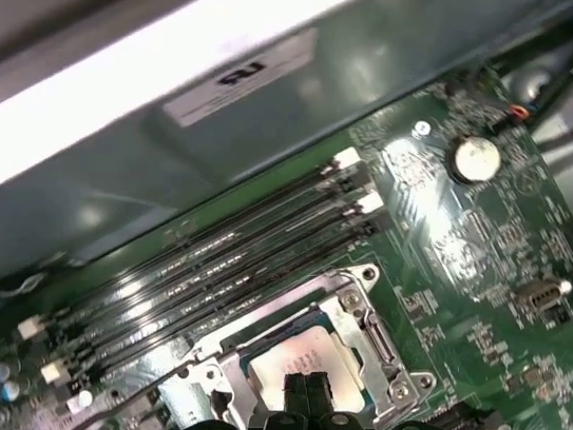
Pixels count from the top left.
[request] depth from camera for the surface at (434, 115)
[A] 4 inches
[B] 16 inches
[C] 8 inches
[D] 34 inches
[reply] [C] 8 inches
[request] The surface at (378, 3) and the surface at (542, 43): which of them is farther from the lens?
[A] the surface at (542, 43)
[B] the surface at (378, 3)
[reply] [A] the surface at (542, 43)
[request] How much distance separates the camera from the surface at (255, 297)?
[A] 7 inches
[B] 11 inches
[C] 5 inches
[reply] [A] 7 inches
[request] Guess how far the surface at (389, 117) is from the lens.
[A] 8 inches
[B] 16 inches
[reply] [A] 8 inches
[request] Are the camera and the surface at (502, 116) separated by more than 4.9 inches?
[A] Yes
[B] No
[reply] [A] Yes
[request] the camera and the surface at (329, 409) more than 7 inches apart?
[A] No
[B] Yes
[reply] [A] No
